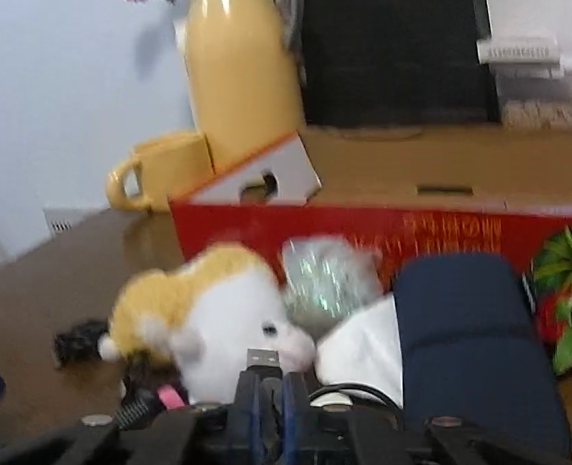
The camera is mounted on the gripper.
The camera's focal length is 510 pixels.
The spot at (400, 173) and the spot at (474, 373): which one is nearer to the camera? Reply in plain English. Answer: The nearer one is the spot at (474, 373).
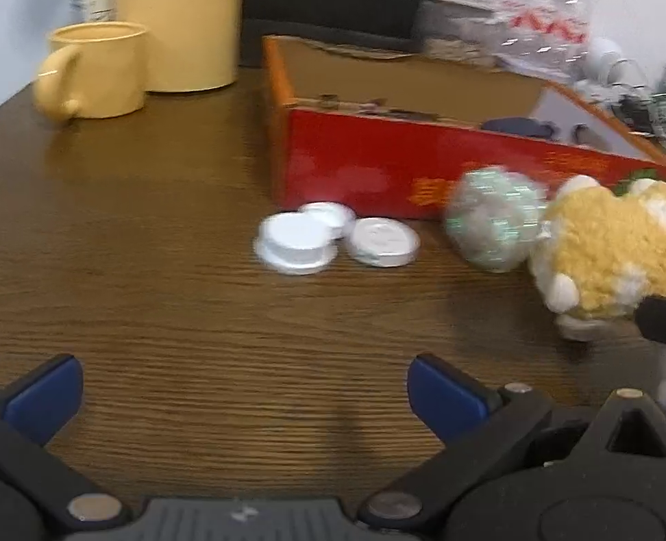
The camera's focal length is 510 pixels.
The spot at (633, 395) and the spot at (301, 91): which one is nearer to the camera? Reply in plain English. Answer: The nearer one is the spot at (633, 395).
